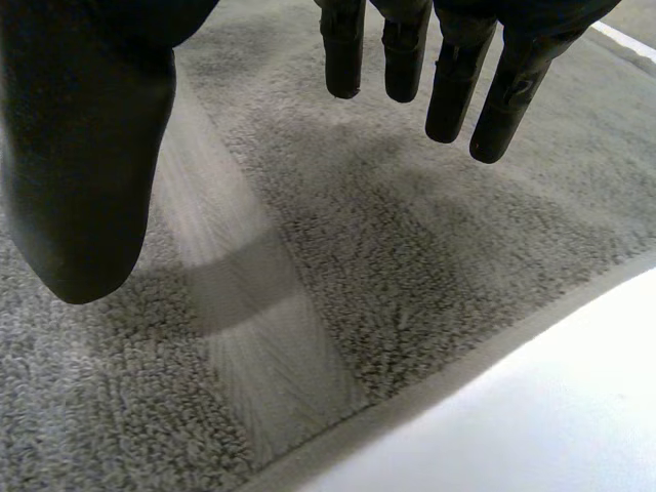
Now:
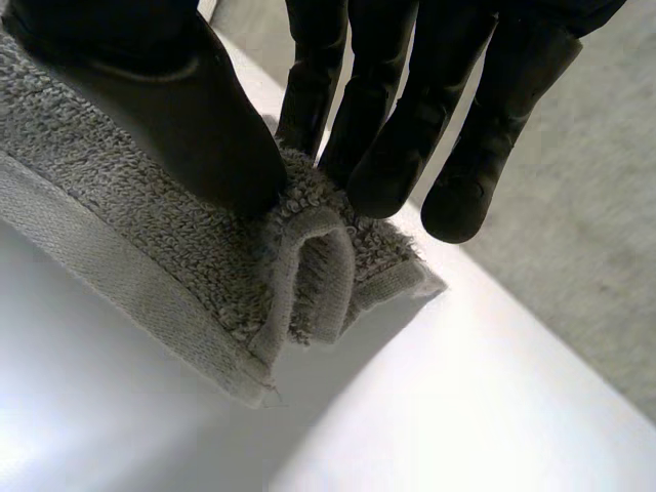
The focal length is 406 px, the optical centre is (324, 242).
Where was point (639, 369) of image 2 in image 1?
out of view
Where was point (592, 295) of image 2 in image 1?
out of view
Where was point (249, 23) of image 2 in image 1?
out of view
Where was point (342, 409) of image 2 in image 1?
out of view
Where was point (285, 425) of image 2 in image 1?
out of view
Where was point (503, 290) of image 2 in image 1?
out of view
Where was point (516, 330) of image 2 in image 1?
out of view
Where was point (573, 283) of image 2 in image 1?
out of view
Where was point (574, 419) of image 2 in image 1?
out of view
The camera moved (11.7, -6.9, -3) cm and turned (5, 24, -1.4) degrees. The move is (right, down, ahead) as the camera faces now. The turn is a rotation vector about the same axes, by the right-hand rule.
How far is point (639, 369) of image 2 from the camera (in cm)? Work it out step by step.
Match in image 1: out of view, so can't triangulate
Depth ≈ 61.9 cm
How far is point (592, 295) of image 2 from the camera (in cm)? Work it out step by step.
Match in image 1: out of view, so can't triangulate
Depth ≈ 63.6 cm
